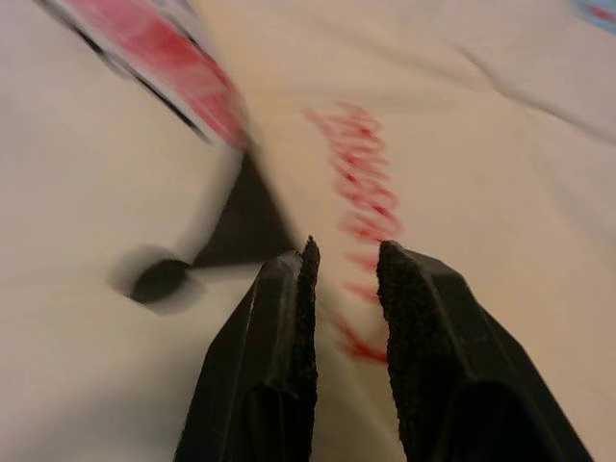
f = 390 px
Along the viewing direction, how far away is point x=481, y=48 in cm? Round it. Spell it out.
twenty-four centimetres
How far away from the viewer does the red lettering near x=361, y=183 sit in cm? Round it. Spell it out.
seventeen centimetres
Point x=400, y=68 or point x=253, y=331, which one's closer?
point x=253, y=331
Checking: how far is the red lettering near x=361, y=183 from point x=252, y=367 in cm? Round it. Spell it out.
twelve centimetres
